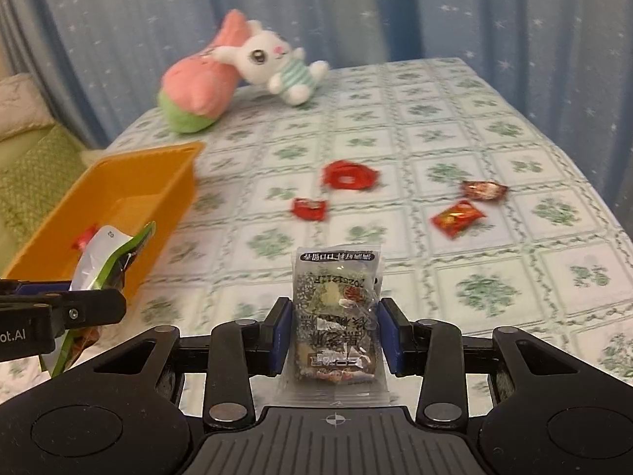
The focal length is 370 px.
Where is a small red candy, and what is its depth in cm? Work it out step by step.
Pixel: (307, 209)
Endpoints: (292, 208), (326, 211)
Size in the image = sqrt((326 - 292)**2 + (211 - 208)**2) = 34 px
True size ~ 3.6 cm
Depth = focal length * true size / size in the image = 370 * 3.6 / 34 = 39.2 cm
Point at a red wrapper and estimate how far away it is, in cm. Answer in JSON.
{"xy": [462, 214], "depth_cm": 33.3}
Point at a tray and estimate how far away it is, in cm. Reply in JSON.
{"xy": [130, 190], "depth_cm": 49.8}
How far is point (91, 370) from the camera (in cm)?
6.1
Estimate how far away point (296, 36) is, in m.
0.84
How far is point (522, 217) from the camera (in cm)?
33.6
